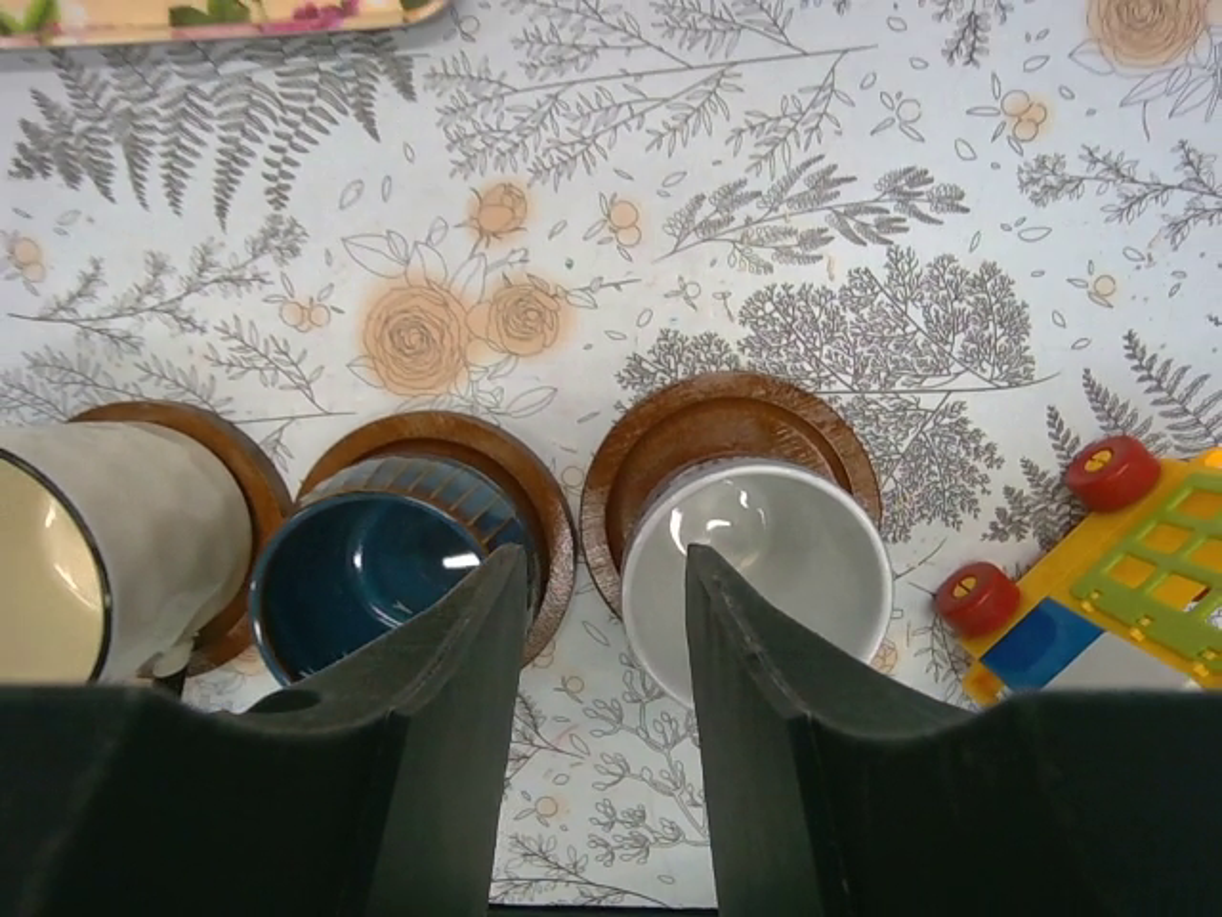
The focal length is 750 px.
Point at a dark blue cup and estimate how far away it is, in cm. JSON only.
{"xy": [371, 549], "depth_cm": 27.5}
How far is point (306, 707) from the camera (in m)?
0.071
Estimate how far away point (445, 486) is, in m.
0.228
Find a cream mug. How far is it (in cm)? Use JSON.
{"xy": [125, 520], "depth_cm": 21.2}
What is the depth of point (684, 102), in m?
0.264
